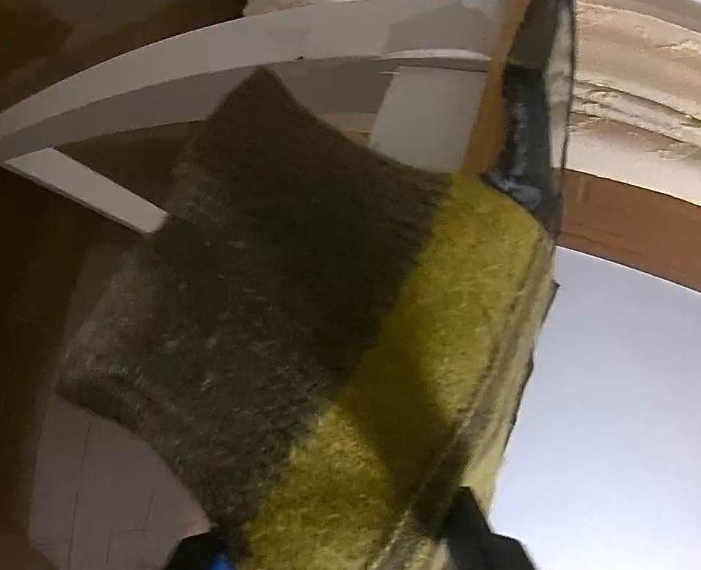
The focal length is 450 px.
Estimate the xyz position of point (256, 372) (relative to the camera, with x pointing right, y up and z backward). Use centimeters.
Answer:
(-2.2, -2.0, -10.2)

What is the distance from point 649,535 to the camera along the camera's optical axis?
1.27m

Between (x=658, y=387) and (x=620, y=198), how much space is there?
2.510 ft

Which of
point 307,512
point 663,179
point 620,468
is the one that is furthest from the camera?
point 620,468

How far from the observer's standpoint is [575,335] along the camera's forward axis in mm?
1630

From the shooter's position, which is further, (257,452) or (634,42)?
(634,42)

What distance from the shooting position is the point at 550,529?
4.737 ft

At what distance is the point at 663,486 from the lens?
130.8 cm

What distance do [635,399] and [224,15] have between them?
181.6 cm

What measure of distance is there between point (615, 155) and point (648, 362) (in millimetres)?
1090

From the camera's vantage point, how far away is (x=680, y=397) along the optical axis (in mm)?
1382

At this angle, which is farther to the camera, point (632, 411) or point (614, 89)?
point (632, 411)

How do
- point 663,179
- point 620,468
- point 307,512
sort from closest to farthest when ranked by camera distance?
point 307,512
point 663,179
point 620,468

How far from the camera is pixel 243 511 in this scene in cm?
8.9

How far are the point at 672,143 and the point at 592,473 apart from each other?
1295 mm

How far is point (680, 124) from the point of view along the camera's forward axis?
65.8 cm

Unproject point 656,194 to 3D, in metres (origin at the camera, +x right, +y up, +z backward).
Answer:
(0.937, 0.334, -1.147)

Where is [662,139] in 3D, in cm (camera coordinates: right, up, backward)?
(61.8, 33.5, -71.9)

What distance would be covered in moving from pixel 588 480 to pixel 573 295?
0.75m

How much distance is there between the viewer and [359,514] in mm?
88

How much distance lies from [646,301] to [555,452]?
727 millimetres

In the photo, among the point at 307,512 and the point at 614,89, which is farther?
the point at 614,89

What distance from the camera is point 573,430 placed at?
1.53m
